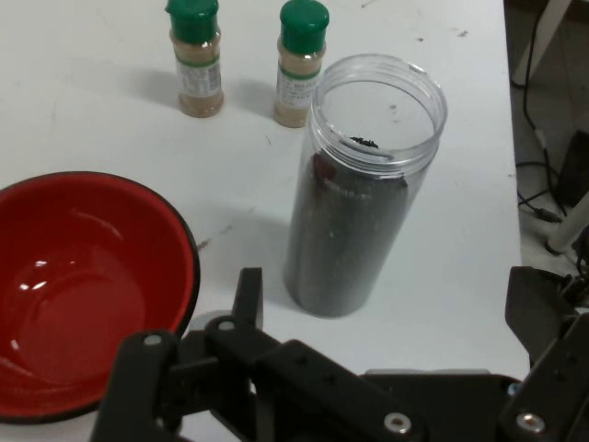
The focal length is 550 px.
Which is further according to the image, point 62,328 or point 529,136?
point 529,136

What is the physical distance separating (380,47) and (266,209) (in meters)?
0.219

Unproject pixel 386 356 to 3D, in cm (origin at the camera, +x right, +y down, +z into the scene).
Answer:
(6.0, 9.1, 37.1)

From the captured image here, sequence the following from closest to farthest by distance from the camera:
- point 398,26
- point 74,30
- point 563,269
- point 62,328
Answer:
point 62,328 → point 74,30 → point 398,26 → point 563,269

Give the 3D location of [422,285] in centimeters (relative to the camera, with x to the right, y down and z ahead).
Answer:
(9.2, 4.7, 40.2)

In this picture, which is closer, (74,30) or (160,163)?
(160,163)

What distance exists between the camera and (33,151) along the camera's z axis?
43.7 cm

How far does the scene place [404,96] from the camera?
0.269m

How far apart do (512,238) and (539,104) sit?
988 mm

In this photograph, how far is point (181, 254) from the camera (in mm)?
336

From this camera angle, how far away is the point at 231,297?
0.385m

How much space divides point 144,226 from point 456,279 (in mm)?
222

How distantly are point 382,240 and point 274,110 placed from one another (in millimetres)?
211

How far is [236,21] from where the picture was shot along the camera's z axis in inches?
21.26

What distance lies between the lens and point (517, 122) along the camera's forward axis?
49.36 inches

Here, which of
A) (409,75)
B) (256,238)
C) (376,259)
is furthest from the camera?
(256,238)

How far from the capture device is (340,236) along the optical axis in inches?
11.62

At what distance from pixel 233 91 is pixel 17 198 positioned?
0.688ft

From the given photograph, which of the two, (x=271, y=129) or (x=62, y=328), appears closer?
(x=62, y=328)

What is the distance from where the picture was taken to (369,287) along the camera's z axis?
0.363m

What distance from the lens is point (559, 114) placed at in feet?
4.196

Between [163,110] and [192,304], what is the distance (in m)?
0.216

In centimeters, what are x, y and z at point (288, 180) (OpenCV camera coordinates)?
(-0.5, -3.2, 44.4)
